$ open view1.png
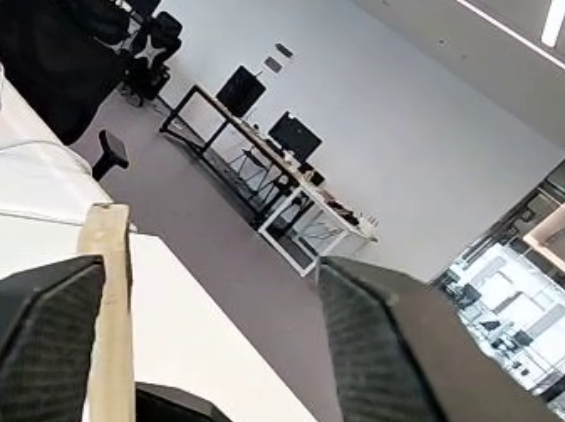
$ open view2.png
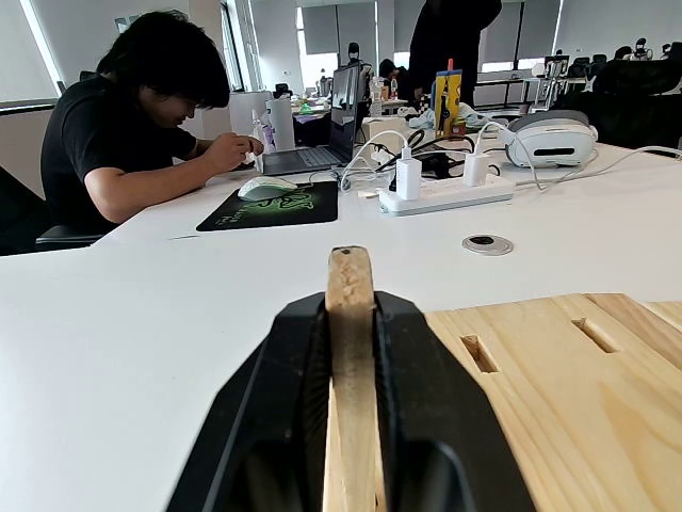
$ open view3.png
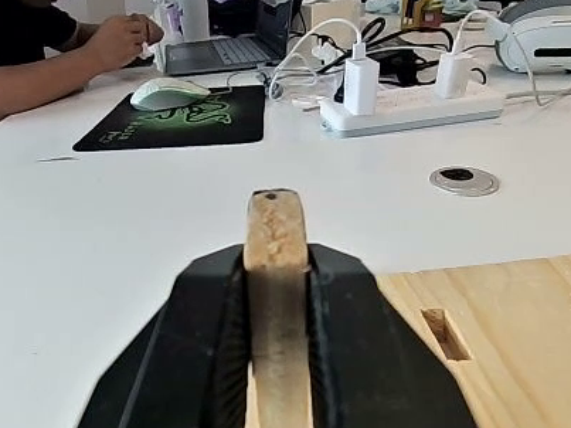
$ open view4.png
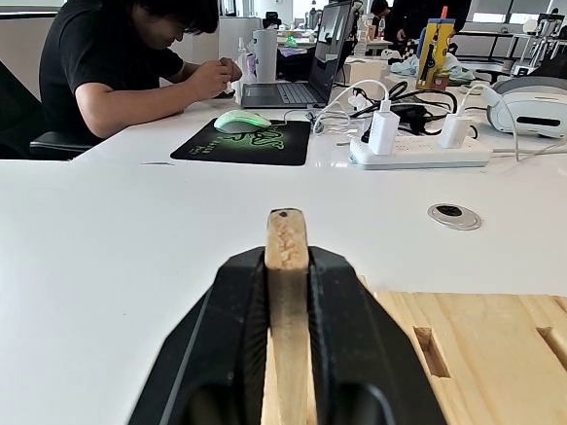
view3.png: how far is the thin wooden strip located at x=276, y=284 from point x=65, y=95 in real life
0.818 m.
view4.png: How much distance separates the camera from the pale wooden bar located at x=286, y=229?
0.096 m.
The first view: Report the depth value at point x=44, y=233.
0.580 m.
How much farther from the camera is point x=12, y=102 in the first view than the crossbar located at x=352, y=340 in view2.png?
0.763 m.
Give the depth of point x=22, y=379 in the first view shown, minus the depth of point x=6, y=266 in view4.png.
-0.223 m.
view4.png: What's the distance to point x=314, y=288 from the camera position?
0.071 m.
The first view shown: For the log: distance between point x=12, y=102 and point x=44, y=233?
0.396 m.
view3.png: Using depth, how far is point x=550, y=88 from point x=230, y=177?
0.496 m.
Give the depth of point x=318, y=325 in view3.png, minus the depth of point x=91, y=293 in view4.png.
-0.187 m.
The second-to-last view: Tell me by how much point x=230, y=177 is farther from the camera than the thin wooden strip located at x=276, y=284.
0.351 m.
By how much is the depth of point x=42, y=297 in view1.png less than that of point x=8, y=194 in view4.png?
0.336 m.
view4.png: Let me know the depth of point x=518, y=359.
0.175 m.
